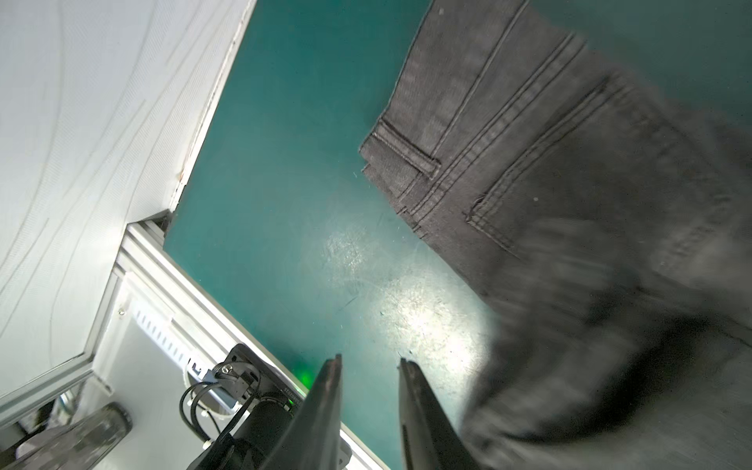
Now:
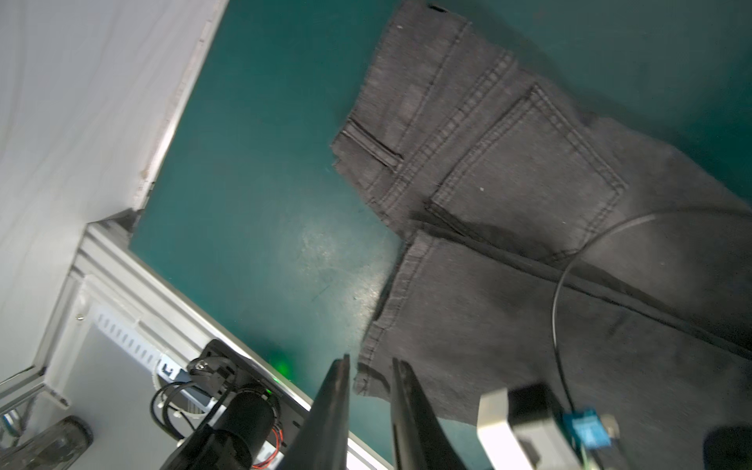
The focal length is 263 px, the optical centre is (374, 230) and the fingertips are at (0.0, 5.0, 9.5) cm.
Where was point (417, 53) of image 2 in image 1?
[462, 42]
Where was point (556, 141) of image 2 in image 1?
[638, 143]
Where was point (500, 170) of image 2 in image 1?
[560, 178]
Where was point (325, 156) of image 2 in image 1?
[353, 161]
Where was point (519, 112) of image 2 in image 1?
[589, 107]
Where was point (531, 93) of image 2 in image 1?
[607, 84]
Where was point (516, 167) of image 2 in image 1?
[581, 174]
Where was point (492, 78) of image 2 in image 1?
[555, 66]
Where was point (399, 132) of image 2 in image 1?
[437, 134]
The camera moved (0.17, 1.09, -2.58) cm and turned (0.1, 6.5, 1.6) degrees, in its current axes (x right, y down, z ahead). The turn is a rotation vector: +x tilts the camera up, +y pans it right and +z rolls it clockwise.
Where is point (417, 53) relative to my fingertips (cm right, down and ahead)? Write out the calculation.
In image 1: (462, 42)
Lens distortion: small
With the camera's turn undone = (462, 42) rotated by (-0.1, -6.5, -1.6) degrees = (425, 46)
Disparity in x = 425 - 417 = 8 px, too small to triangulate
Depth by eye ≈ 23.8 cm
Right of the camera ≈ 3.9 cm
Down from the camera ≈ -15.0 cm
Offset = (right, down, depth) - fingertips = (3.9, -15.0, 23.8) - (0.0, 5.0, 9.5) = (3.9, -20.0, 14.3) cm
Between the fingers? no
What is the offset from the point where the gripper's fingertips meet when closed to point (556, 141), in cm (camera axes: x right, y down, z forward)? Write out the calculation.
In image 1: (638, 143)
Lens distortion: small
With the camera's turn undone = (638, 143) rotated by (-0.1, -6.5, -1.6) degrees = (582, 146)
Disparity in x = 582 - 556 = 26 px
Pixels from centre = 582 - 374 = 208 px
Depth = (focal length · move right - pixels from centre · move ahead) / disparity = (263 · 0.17 - 208 · (-2.58)) / 26 = (44.71 - (-536.64)) / 26 = 581.35 / 26 = 22.4 cm
Right of the camera ≈ 15.6 cm
Down from the camera ≈ -7.1 cm
Offset = (right, down, depth) - fingertips = (15.6, -7.1, 22.4) - (0.0, 5.0, 9.5) = (15.6, -12.1, 12.9) cm
Between the fingers? no
